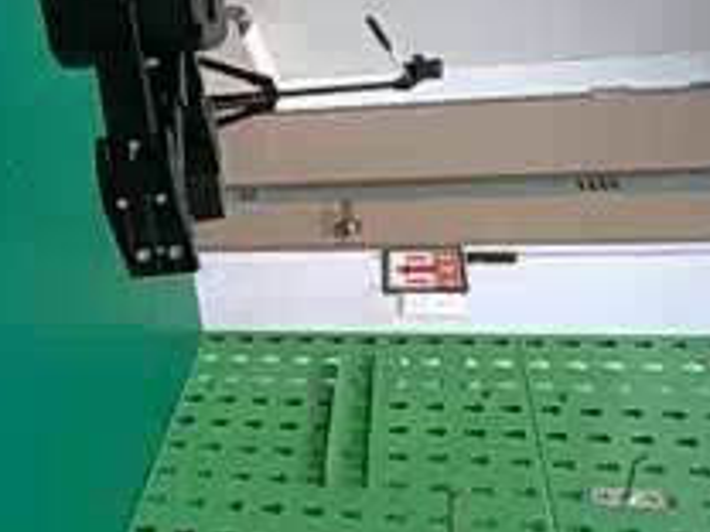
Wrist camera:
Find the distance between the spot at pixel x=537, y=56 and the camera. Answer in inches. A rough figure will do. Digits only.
109

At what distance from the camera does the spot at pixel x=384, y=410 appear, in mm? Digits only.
1058

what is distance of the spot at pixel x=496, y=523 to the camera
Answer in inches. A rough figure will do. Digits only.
35

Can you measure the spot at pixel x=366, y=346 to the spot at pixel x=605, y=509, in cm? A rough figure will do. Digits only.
42

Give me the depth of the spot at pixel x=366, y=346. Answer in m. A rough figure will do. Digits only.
1.20

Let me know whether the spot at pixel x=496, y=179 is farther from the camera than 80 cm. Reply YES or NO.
YES

